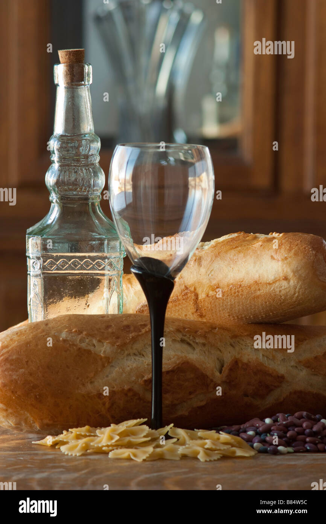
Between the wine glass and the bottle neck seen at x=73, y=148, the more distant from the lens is the bottle neck.
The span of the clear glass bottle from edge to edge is 6.8 cm.
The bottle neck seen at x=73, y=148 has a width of 4.2 cm.
